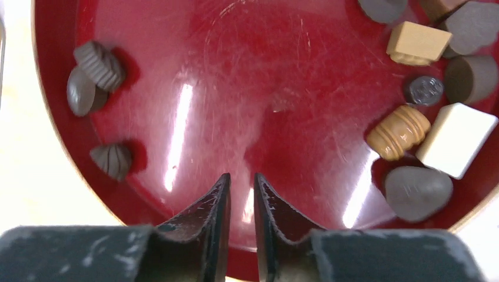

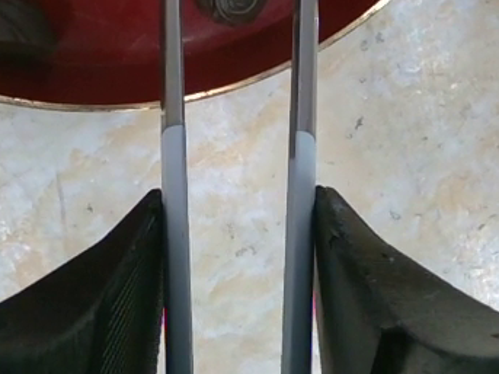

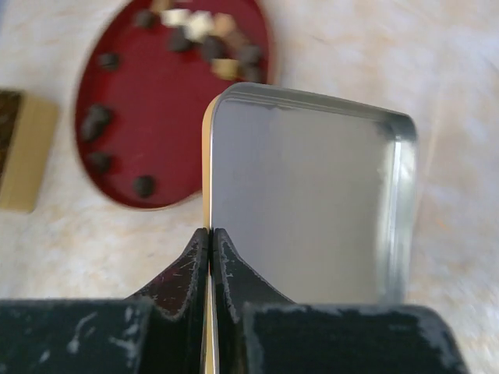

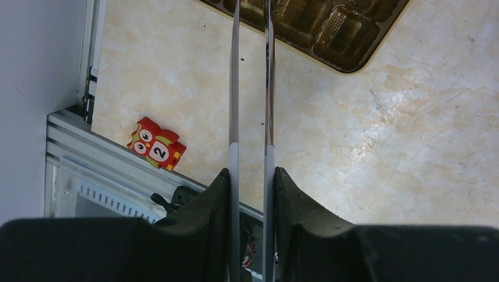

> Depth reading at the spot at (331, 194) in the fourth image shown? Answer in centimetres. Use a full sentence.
The distance between the lens and the spot at (331, 194) in the fourth image shown is 34.1 centimeters.
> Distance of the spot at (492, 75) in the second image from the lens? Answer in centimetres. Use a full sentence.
Along the camera's viewing axis, the spot at (492, 75) in the second image is 27.7 centimeters out.
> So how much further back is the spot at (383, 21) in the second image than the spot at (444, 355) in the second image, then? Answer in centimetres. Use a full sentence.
Measured from the camera, the spot at (383, 21) in the second image sits behind the spot at (444, 355) in the second image by 20.5 centimeters.
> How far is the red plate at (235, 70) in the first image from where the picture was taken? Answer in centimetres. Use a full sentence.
The camera sees the red plate at (235, 70) in the first image at a depth of 17.0 centimeters.
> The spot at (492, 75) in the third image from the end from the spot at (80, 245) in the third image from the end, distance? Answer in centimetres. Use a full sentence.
The straight-line distance between the spot at (492, 75) in the third image from the end and the spot at (80, 245) in the third image from the end is 19.7 centimeters.
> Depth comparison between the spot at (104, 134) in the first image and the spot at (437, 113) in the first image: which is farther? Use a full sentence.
In terms of distance to the camera, between the spot at (104, 134) in the first image and the spot at (437, 113) in the first image the larger belongs to the spot at (104, 134) in the first image.
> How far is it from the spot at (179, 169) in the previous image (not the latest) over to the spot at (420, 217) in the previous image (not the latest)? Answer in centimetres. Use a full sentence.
The direct distance between the spot at (179, 169) in the previous image (not the latest) and the spot at (420, 217) in the previous image (not the latest) works out to 25.1 centimeters.
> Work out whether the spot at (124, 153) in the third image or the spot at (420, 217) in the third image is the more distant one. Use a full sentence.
Of the spot at (124, 153) in the third image and the spot at (420, 217) in the third image, the one with the larger depth is the spot at (124, 153) in the third image.
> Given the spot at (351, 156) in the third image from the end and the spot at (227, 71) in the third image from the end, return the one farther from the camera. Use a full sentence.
For the spot at (351, 156) in the third image from the end versus the spot at (227, 71) in the third image from the end, the deeper object is the spot at (351, 156) in the third image from the end.
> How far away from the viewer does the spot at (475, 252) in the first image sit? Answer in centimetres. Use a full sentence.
Looking through the camera, the spot at (475, 252) in the first image is about 16.0 centimeters away.
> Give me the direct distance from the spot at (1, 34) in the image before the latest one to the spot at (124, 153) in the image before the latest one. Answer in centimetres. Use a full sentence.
The distance from the spot at (1, 34) in the image before the latest one to the spot at (124, 153) in the image before the latest one is 46.6 centimeters.
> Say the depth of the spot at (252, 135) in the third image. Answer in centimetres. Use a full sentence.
Along the camera's viewing axis, the spot at (252, 135) in the third image is 16.4 centimeters out.
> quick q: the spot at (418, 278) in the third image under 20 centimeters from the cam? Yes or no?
No
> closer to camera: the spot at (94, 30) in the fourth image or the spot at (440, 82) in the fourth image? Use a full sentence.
Of the spot at (94, 30) in the fourth image and the spot at (440, 82) in the fourth image, nearest the camera position is the spot at (440, 82) in the fourth image.
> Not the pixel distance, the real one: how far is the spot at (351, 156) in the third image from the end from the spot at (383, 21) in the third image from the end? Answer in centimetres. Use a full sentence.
A string stretched from the spot at (351, 156) in the third image from the end to the spot at (383, 21) in the third image from the end would measure 6.2 centimeters.
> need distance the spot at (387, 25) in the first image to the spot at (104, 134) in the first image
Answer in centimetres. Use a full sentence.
A straight line from the spot at (387, 25) in the first image to the spot at (104, 134) in the first image would be 21.1 centimeters long.
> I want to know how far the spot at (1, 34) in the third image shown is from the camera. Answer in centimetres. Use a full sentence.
Relative to the camera, the spot at (1, 34) in the third image shown sits at a depth of 63.2 centimeters.
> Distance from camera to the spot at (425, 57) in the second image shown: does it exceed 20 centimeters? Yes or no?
Yes
